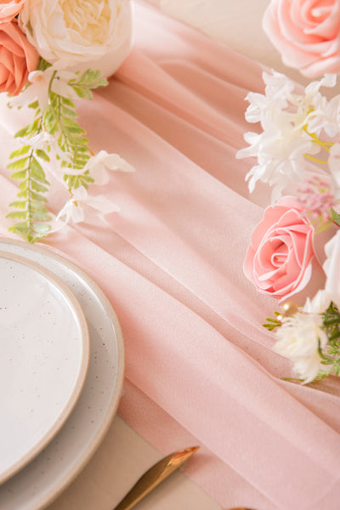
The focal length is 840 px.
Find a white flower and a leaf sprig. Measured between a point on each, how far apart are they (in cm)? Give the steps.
White flower: at (304, 337), depth: about 55.7 cm
Leaf sprig: at (41, 158), depth: about 82.6 cm
Difference in the image plane: about 26.4 cm
Depth difference = 82.6 - 55.7 = 26.9 cm
Distance = sqrt(difference in the image plane^2 + depth difference^2) = sqrt(26.4^2 + 26.9^2) = 37.7 cm
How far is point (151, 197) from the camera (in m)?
0.817
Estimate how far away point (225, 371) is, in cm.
66.0
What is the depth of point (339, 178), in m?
0.565
